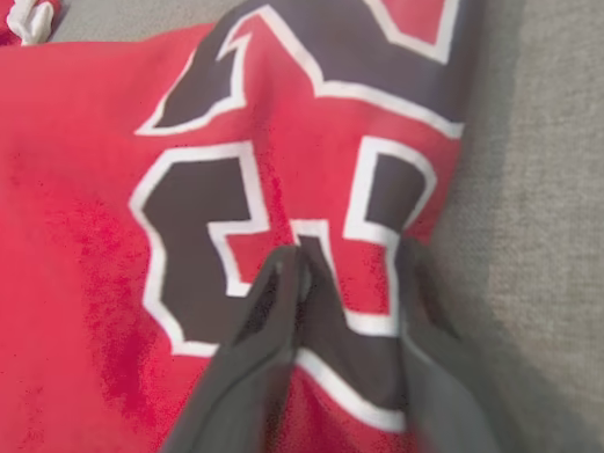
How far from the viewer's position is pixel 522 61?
98mm

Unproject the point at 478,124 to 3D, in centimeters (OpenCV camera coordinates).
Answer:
(3.2, -1.8, 10.0)

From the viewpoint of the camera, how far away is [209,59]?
0.366ft

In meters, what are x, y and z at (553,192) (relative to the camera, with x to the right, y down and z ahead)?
(0.039, -0.005, 0.086)

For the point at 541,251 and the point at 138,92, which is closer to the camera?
the point at 541,251

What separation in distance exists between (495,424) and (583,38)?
6.5 centimetres

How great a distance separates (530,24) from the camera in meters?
0.10

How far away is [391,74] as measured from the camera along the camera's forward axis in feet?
0.29

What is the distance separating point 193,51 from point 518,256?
79 millimetres

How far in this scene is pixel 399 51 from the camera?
3.50 inches

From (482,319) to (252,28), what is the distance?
6.4cm

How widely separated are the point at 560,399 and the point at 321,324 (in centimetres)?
3.5

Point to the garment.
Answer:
(64, 233)

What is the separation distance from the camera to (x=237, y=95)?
0.10m

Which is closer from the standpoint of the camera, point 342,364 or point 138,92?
point 342,364

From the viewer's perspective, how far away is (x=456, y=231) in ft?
0.32

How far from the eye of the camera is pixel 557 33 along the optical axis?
9.5cm
